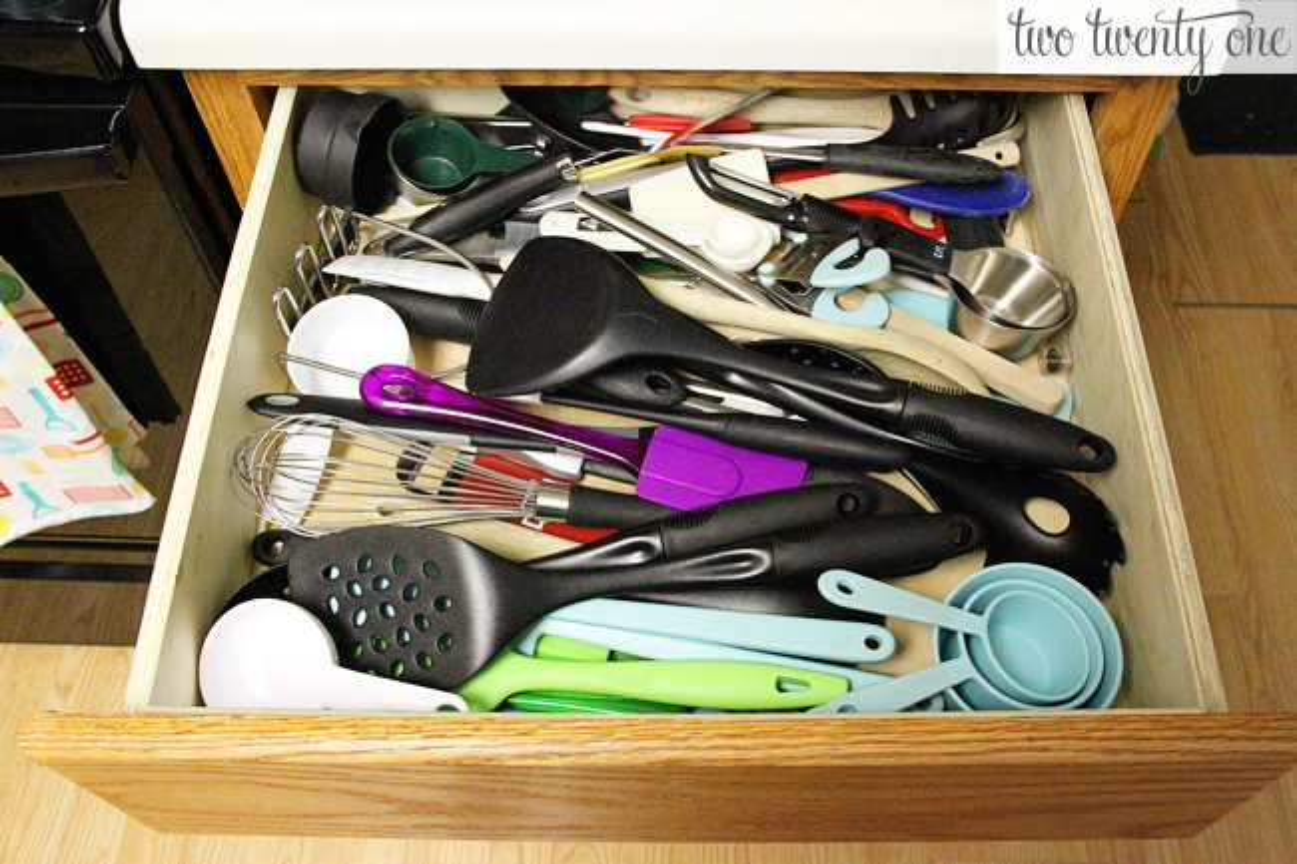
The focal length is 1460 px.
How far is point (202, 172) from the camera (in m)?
0.798
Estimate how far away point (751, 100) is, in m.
0.814
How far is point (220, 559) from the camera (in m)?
0.698
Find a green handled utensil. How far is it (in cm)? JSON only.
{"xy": [655, 681], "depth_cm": 65.8}
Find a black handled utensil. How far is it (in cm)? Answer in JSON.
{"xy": [683, 541], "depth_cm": 68.3}
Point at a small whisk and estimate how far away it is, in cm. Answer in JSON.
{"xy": [402, 483], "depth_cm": 73.5}
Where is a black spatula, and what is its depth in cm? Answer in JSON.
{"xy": [495, 595], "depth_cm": 67.7}
